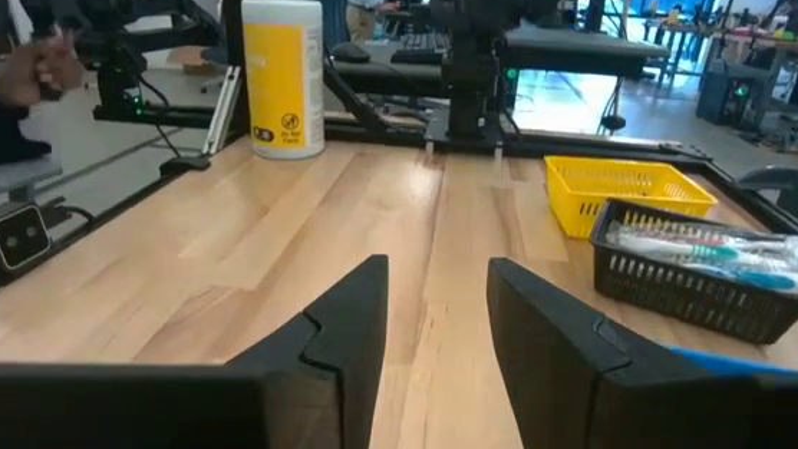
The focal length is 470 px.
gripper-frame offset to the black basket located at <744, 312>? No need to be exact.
24 cm right, 15 cm down, 19 cm forward
